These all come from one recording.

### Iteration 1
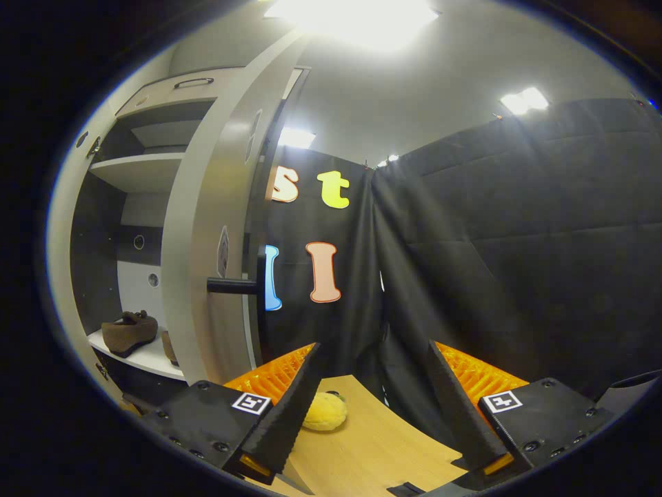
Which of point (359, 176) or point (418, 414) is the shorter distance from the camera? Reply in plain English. Out of point (359, 176) and point (418, 414), closest to the camera is point (418, 414).

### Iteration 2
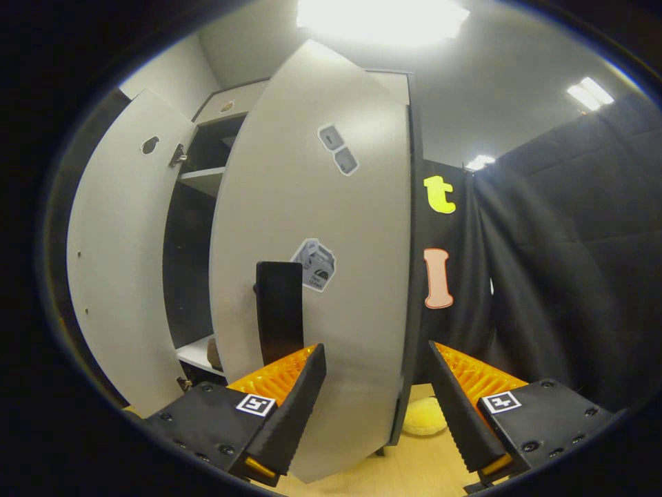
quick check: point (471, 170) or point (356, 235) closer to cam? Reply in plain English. In the depth comparison of point (471, 170) and point (356, 235), the closer one is point (356, 235).
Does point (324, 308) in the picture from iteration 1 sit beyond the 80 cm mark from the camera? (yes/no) yes
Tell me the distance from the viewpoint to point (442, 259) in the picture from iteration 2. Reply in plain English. By my estimate, point (442, 259) in the picture from iteration 2 is 102 cm from the camera.
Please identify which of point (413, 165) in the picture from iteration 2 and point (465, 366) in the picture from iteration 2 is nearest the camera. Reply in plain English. Looking at point (413, 165) in the picture from iteration 2 and point (465, 366) in the picture from iteration 2, the camera sits closer to point (465, 366) in the picture from iteration 2.
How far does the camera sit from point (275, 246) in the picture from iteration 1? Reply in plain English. From the lens, point (275, 246) in the picture from iteration 1 is about 107 cm away.
